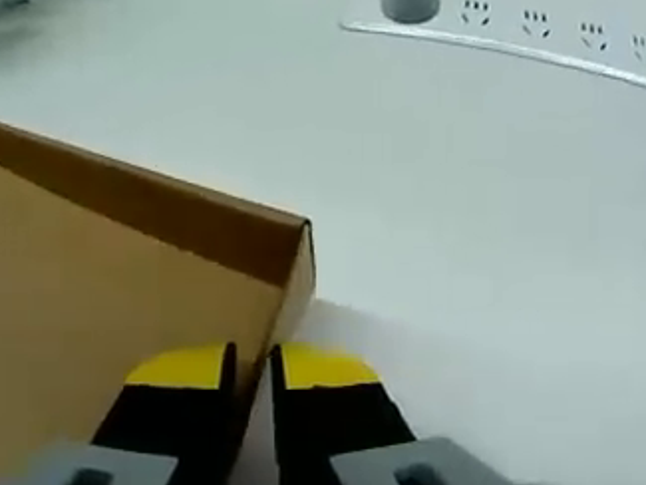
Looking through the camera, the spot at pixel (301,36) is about 250 mm away.
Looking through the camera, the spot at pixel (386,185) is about 209 mm away.
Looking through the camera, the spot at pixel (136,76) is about 269 mm away.
